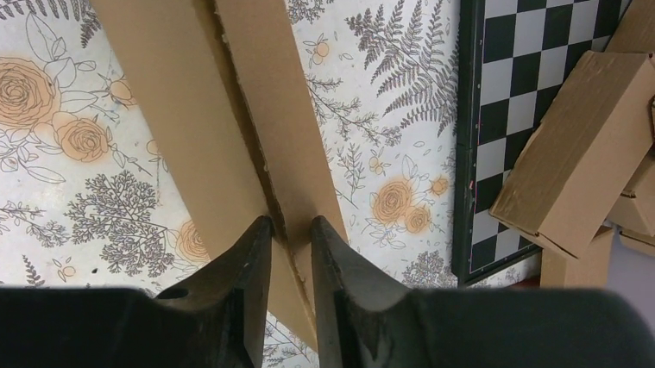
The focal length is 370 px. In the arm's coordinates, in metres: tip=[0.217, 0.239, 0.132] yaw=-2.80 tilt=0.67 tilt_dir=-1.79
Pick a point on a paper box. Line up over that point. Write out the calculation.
Paper box: at (209, 58)
Where the gripper would land: (290, 224)
Gap right in the image ≈ -0.028 m
Gap up in the image ≈ 0.064 m
Image right, in the arm's axes = (cos(yaw), sin(yaw)) = (cos(-2.80), sin(-2.80)) = (-0.942, -0.335)
Image up, in the arm's axes = (-sin(yaw), cos(yaw)) = (0.335, -0.942)
Move = gap right × image right + gap up × image up = -0.028 × (-0.942, -0.335) + 0.064 × (0.335, -0.942) = (0.048, -0.051) m
New position = tip + move = (0.217, 0.239) + (0.048, -0.051) = (0.265, 0.188) m
Distance to move = √(0.048² + (-0.051)²) = 0.070 m
Already lined up (within 0.02 m)? 0.070 ≥ 0.02, so no
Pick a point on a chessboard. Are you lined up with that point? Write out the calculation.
Chessboard: at (541, 12)
Where the gripper would land: (290, 224)
Gap right in the image ≈ 0.281 m
Gap up in the image ≈ 0.098 m
Image right, in the arm's axes = (cos(yaw), sin(yaw)) = (cos(-2.80), sin(-2.80)) = (-0.942, -0.335)
Image up, in the arm's axes = (-sin(yaw), cos(yaw)) = (0.335, -0.942)
Move = gap right × image right + gap up × image up = 0.281 × (-0.942, -0.335) + 0.098 × (0.335, -0.942) = (-0.232, -0.186) m
New position = tip + move = (0.217, 0.239) + (-0.232, -0.186) = (-0.015, 0.053) m
Distance to move = √((-0.232)² + (-0.186)²) = 0.297 m
Lined up (within 0.02 m)? 0.297 ≥ 0.02, so no
